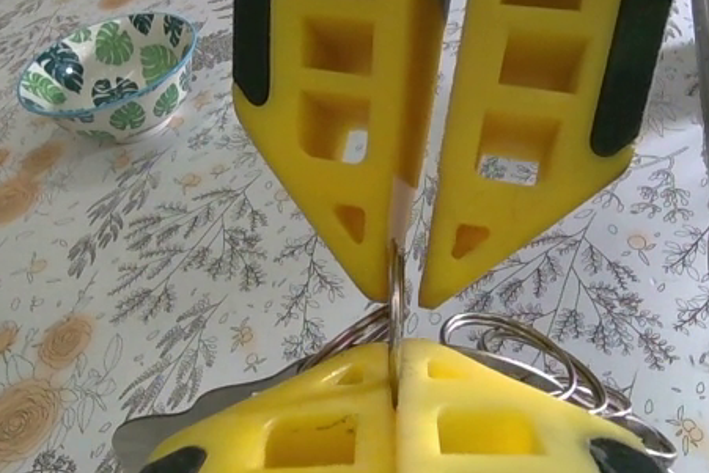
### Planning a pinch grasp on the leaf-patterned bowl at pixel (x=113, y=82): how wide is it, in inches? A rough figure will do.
5 inches

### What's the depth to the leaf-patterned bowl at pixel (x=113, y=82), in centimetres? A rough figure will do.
47 centimetres

